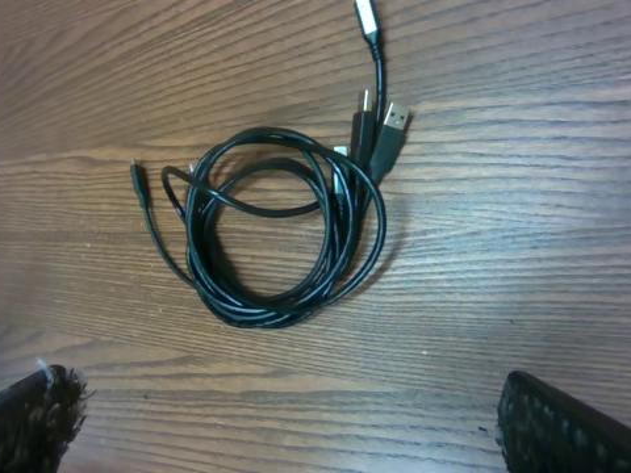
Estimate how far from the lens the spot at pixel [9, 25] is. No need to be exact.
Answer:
about 0.43 m
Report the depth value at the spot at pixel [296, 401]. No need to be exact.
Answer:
about 0.27 m
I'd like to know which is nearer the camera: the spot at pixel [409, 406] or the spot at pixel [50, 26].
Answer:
the spot at pixel [409, 406]
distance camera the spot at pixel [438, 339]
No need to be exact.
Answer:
about 0.24 m
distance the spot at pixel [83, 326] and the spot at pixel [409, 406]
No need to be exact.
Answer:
about 0.28 m
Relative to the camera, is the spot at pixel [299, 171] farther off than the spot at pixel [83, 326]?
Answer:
nope
